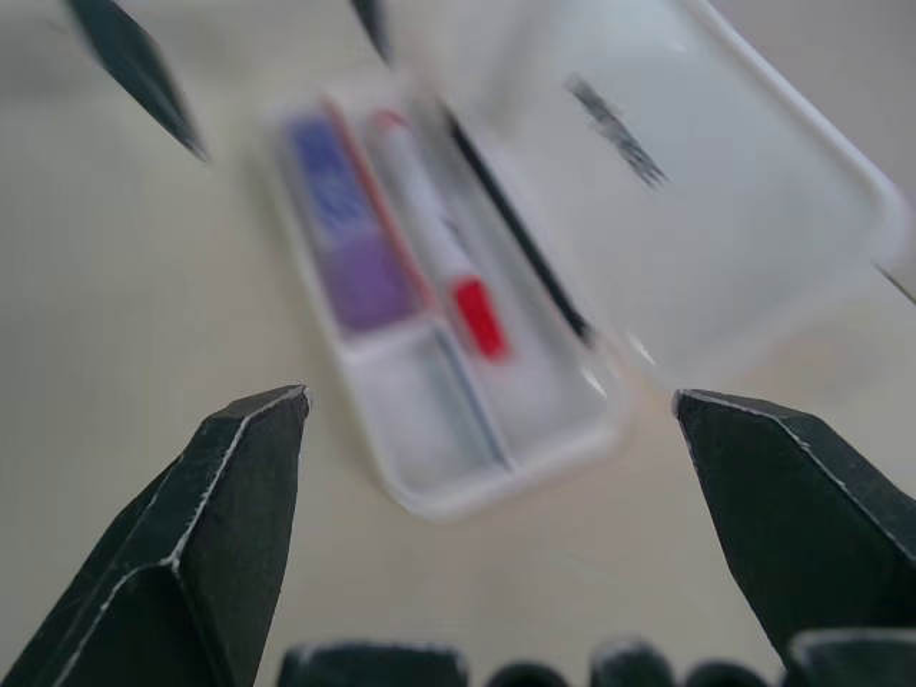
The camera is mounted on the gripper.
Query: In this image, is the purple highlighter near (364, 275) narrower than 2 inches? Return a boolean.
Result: True
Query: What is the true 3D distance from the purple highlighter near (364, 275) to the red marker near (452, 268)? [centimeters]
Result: 3.3 centimeters
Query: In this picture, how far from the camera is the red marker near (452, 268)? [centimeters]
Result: 21.5 centimeters
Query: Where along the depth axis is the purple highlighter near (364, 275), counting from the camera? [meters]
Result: 0.210 meters
